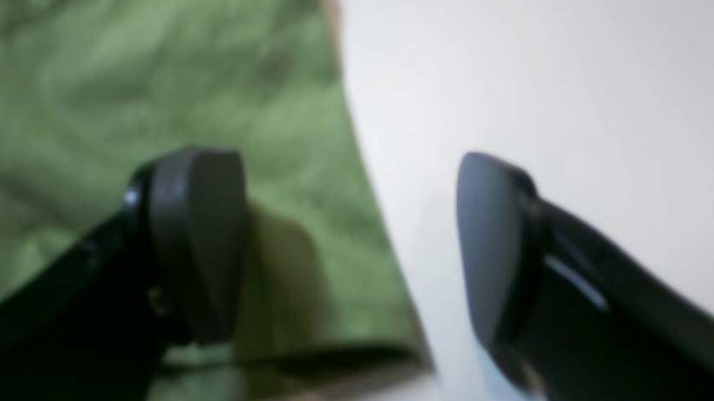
Tell me the distance between the camera and the surface at [451, 114]. Use cm. Number only.
13.0
Depth of the surface at [425, 159] from the viewer, in cm? Number only.
12.7
i need the depth for the surface at [479, 105]
Use cm. Number only.
12.9
